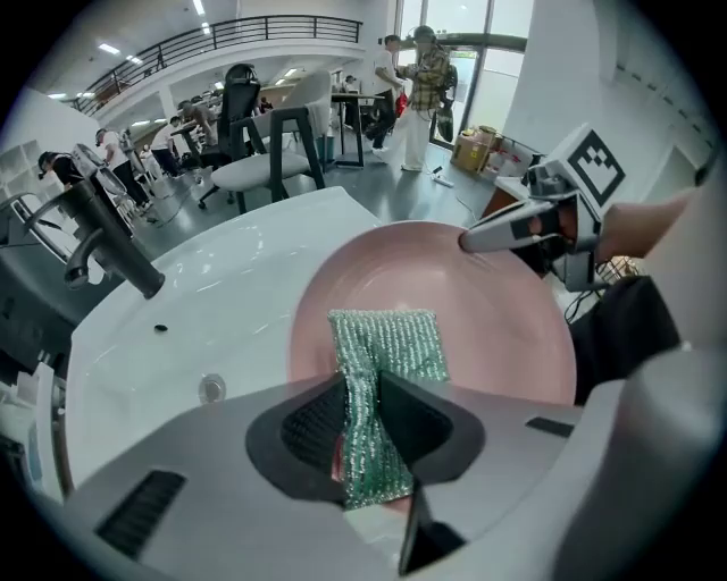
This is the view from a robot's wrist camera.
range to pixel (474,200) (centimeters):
147
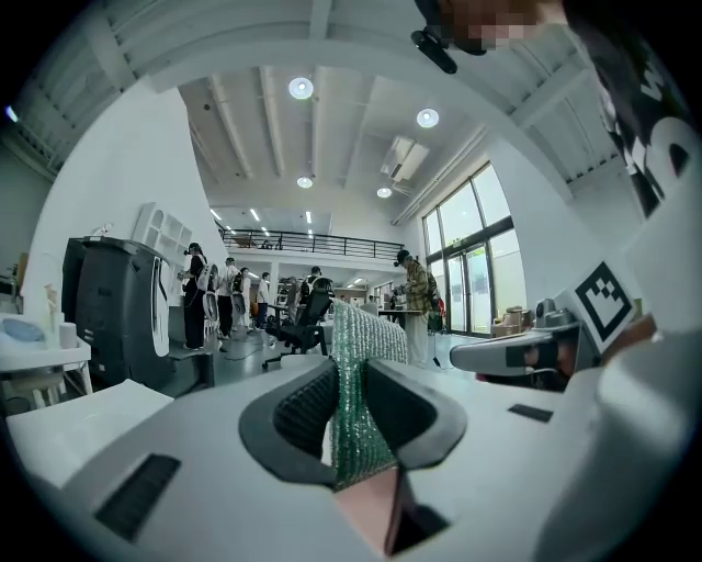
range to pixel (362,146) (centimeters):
427
